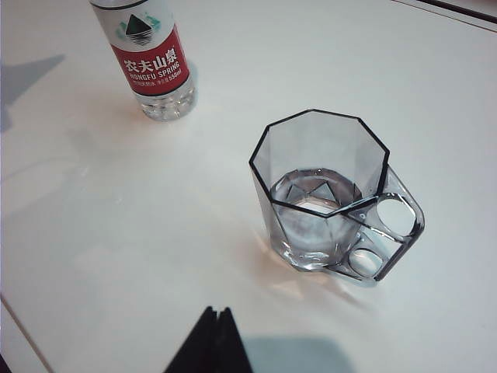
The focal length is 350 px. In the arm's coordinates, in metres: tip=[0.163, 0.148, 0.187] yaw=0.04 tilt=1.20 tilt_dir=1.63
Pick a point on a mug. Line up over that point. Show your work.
Mug: at (330, 195)
Where the gripper would land: below the image
Error right in the image ~ 0.061 m
Error up in the image ~ 0.137 m
Image right, in the arm's axes = (cos(yaw), sin(yaw)) = (cos(0.04), sin(0.04)) = (0.999, 0.040)
Image up, in the arm's axes = (-sin(yaw), cos(yaw)) = (-0.040, 0.999)
Move = error right * image right + error up * image up = 0.061 * (0.999, 0.040) + 0.137 * (-0.040, 0.999) = (0.055, 0.139) m
Goal = tip + move = (0.163, 0.148) + (0.055, 0.139) = (0.218, 0.287) m
Length of the move = sqrt(0.055**2 + 0.139**2) = 0.149 m
Already lined up (within 0.02 m)? 0.149 >= 0.02, so no
